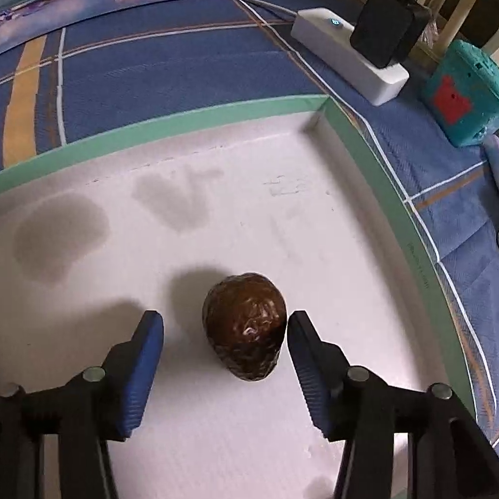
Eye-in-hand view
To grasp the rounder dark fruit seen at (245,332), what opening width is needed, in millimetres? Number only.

34

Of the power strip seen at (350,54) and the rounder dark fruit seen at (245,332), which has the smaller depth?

rounder dark fruit

